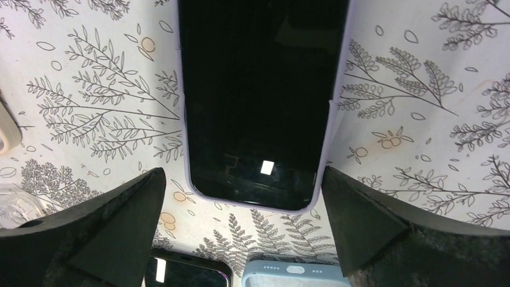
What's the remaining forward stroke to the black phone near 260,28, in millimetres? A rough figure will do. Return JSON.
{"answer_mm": 27}
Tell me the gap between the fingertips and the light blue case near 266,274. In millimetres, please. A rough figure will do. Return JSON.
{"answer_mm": 81}
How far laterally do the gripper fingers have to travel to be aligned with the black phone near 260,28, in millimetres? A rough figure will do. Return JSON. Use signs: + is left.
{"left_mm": -8}
